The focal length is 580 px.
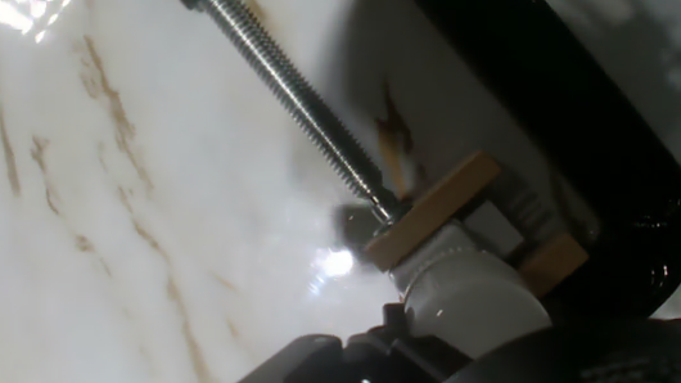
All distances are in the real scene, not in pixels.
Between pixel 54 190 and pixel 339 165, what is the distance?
15.1cm

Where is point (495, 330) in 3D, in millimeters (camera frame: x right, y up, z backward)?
(47, -42, -175)

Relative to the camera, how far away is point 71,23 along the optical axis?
311 mm

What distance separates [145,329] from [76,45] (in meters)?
0.152

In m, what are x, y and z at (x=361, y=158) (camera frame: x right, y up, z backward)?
(0.011, 0.017, -0.299)

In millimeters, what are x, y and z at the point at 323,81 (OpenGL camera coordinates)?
(-9, 57, -301)

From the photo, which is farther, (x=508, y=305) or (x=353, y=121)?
(x=353, y=121)

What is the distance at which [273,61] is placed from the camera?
291 mm

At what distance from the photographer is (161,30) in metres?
0.307

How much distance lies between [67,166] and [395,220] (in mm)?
174

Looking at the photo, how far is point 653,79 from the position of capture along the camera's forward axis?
288 mm

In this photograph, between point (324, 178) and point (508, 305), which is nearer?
point (508, 305)

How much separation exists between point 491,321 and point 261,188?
16.1 centimetres

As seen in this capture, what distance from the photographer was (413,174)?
299 mm

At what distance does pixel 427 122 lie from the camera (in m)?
0.298

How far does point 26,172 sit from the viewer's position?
1.034 feet

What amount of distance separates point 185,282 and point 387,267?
4.27 inches

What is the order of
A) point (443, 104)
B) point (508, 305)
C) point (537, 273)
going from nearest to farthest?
1. point (508, 305)
2. point (537, 273)
3. point (443, 104)

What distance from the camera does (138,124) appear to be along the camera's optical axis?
0.310 metres

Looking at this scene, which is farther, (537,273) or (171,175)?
(171,175)

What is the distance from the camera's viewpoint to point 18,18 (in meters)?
0.313

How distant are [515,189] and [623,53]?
0.288 ft

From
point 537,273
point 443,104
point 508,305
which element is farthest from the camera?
point 443,104
